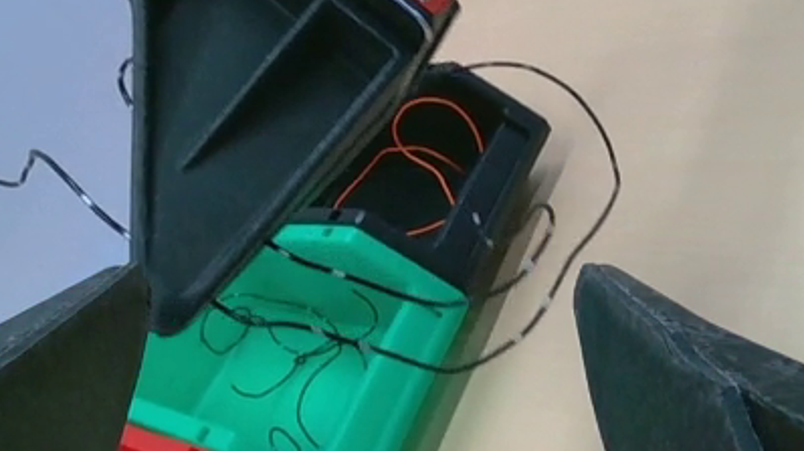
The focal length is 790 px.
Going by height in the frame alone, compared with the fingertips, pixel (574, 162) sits higher.
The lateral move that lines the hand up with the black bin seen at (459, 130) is 4.7 centimetres right.
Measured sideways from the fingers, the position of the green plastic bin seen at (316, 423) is 3.3 centimetres left.
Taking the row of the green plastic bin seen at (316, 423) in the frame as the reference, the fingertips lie above it.
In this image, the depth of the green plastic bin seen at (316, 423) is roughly 41.3 centimetres.
